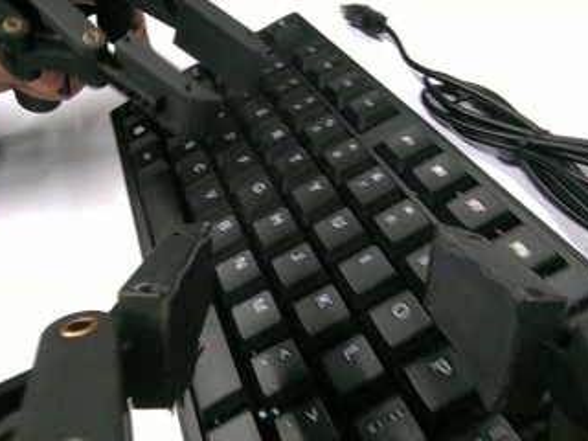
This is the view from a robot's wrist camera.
What distance is pixel [199, 278] from the camera at?
78 mm.
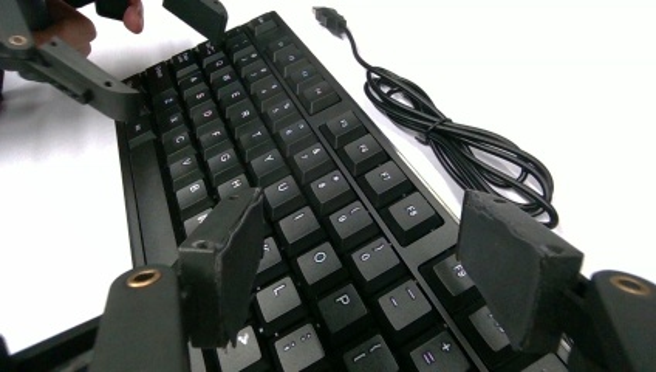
What distance is pixel [116, 179] from the camera at?
198 mm.
